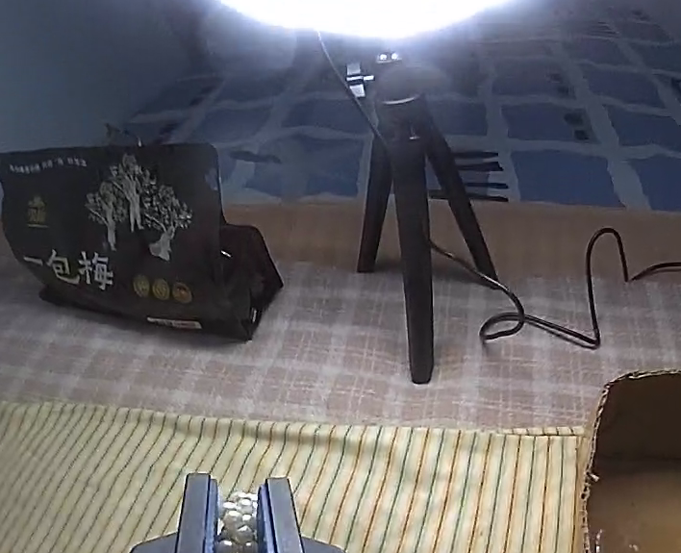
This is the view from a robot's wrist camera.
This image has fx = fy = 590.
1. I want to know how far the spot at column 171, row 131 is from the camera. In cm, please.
Approximately 86.0 centimeters.
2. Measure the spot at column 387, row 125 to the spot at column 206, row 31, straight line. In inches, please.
It's about 34.5 inches.
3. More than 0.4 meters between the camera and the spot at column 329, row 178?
Yes.
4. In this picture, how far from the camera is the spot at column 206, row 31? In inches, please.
The camera is 42.5 inches from the spot at column 206, row 31.
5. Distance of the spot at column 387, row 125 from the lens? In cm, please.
The spot at column 387, row 125 sits about 35.0 centimeters away.
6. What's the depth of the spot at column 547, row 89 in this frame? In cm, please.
The depth is 81.7 centimeters.
